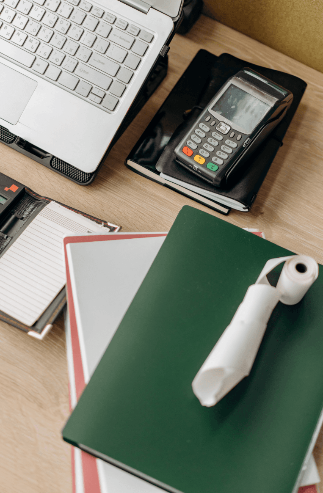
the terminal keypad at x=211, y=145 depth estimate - 21.0 inches
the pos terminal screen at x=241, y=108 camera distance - 21.2 inches
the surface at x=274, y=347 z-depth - 17.2 inches
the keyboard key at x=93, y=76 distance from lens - 21.1 inches
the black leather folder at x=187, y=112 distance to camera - 22.8 inches
